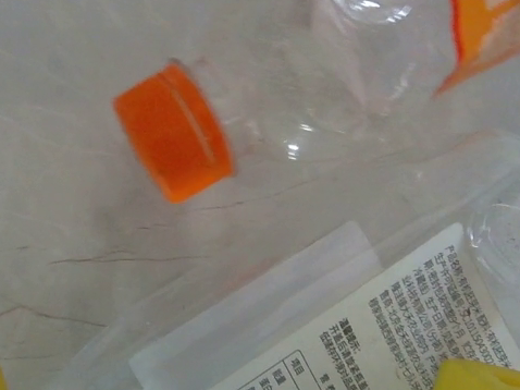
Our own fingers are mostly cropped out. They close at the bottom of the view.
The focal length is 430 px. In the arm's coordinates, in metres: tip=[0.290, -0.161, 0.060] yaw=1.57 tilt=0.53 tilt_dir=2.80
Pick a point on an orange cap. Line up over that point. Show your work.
Orange cap: pixel (172, 128)
Going straight down, the gripper lands at: (192, 341)
Gap right in the picture ≈ -0.010 m
Gap up in the picture ≈ 0.056 m
Picture right, in the arm's axes = (cos(yaw), sin(yaw)) = (cos(1.57), sin(1.57)) = (0.001, 1.000)
Picture up, in the arm's axes = (-sin(yaw), cos(yaw)) = (-1.000, 0.001)
Move = gap right × picture right + gap up × picture up = -0.010 × (0.001, 1.000) + 0.056 × (-1.000, 0.001) = (-0.056, -0.010) m
New position = tip + move = (0.290, -0.161) + (-0.056, -0.010) = (0.234, -0.171) m
Length of the move = √((-0.056)² + (-0.010)²) = 0.057 m
Lined up before the move (within 0.02 m)? 0.057 ≥ 0.02, so no
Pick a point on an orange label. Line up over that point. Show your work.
Orange label: pixel (508, 2)
Going straight down, the gripper lands at: (192, 341)
Gap right in the picture ≈ 0.062 m
Gap up in the picture ≈ 0.082 m
Picture right, in the arm's axes = (cos(yaw), sin(yaw)) = (cos(1.57), sin(1.57)) = (0.001, 1.000)
Picture up, in the arm's axes = (-sin(yaw), cos(yaw)) = (-1.000, 0.001)
Move = gap right × picture right + gap up × picture up = 0.062 × (0.001, 1.000) + 0.082 × (-1.000, 0.001) = (-0.082, 0.062) m
New position = tip + move = (0.290, -0.161) + (-0.082, 0.062) = (0.208, -0.099) m
Length of the move = √((-0.082)² + 0.062²) = 0.103 m
Lined up before the move (within 0.02 m)? 0.103 ≥ 0.02, so no
